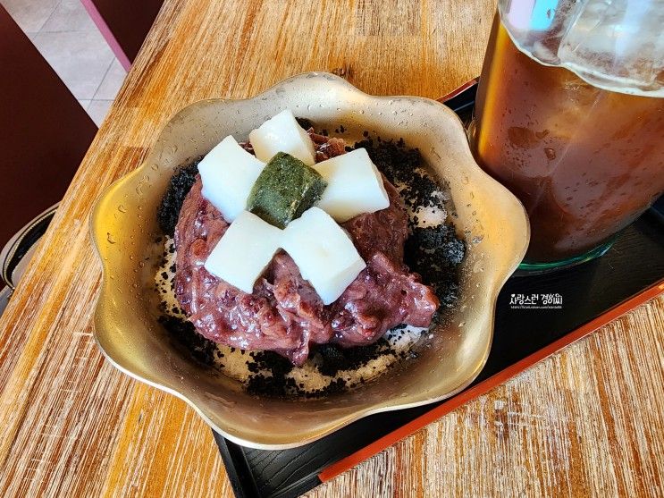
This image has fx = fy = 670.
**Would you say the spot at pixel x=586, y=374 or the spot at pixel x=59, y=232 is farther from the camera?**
spot at pixel x=59, y=232

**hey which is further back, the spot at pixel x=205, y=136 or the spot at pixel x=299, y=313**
spot at pixel x=205, y=136

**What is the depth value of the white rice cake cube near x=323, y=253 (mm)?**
231

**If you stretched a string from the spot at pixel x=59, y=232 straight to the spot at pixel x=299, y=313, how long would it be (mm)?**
136

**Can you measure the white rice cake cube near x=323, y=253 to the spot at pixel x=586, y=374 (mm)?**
112

